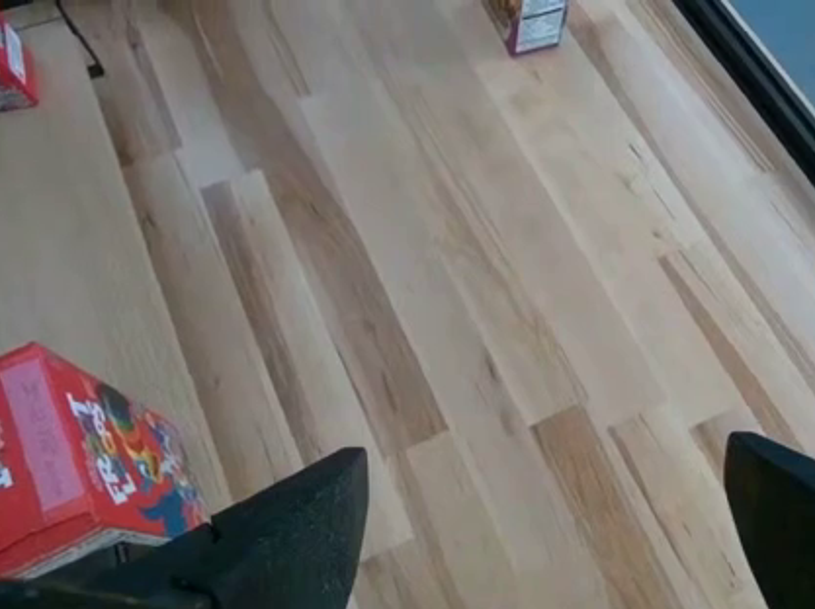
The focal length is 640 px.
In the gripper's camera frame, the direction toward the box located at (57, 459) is down.
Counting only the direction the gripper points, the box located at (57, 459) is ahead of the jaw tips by 0.087 m.
